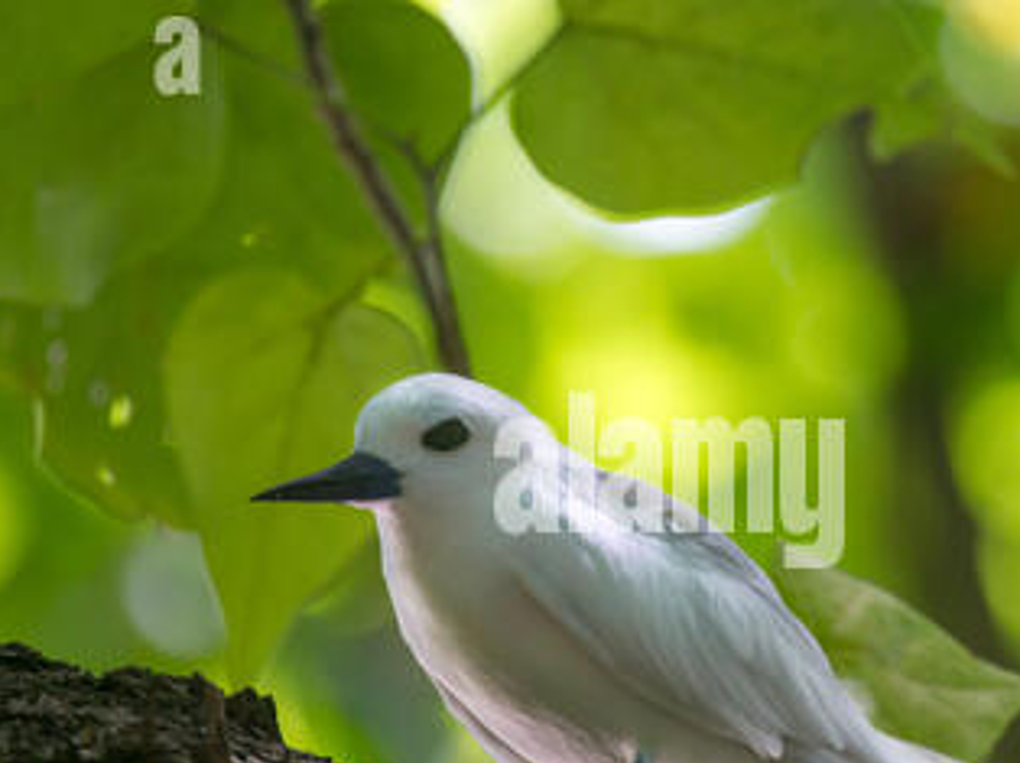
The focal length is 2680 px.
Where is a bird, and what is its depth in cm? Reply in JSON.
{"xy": [674, 657], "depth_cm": 64.0}
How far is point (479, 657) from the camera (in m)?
0.63
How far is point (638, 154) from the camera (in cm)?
66.8
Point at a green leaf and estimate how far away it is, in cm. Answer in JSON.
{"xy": [271, 433], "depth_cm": 66.9}
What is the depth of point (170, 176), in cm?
64.8
